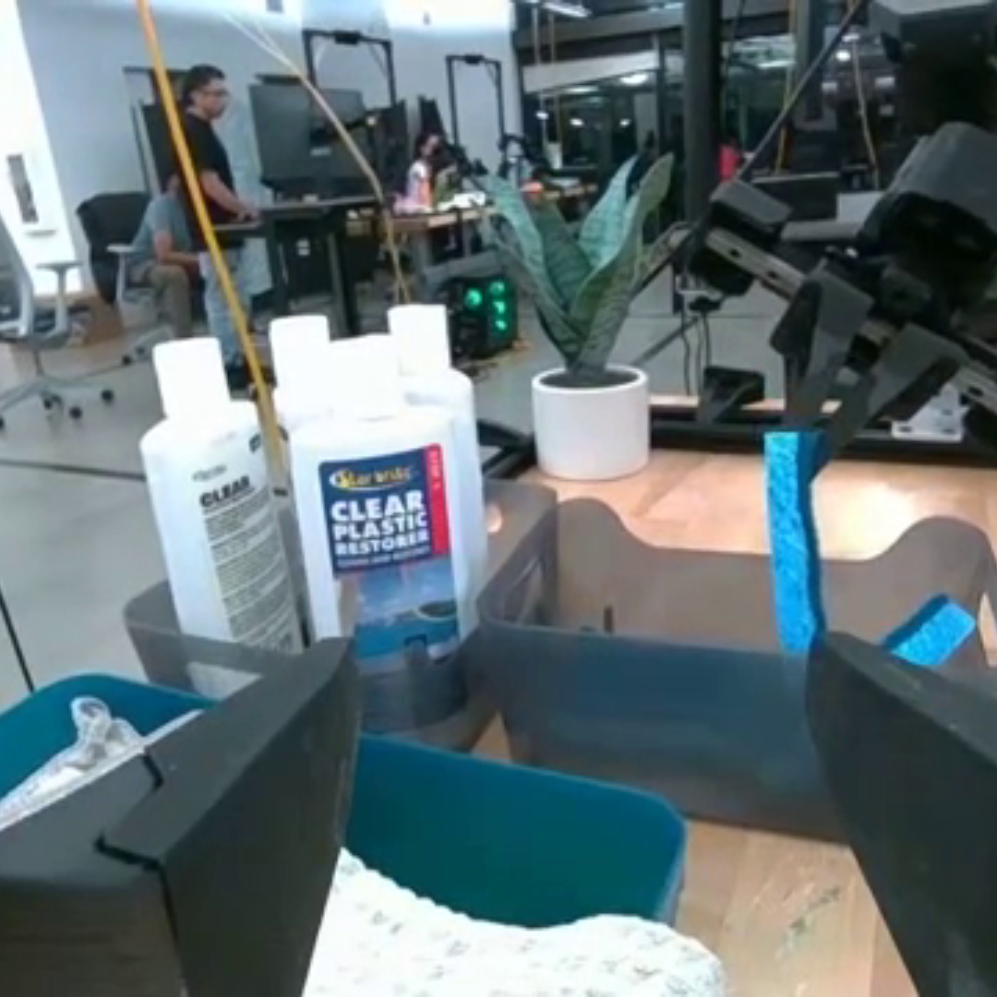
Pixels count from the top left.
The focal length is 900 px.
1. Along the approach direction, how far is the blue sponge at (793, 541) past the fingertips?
About 8.9 in.
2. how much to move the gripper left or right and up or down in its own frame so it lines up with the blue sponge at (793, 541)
Right 4.1 in, down 2.9 in.
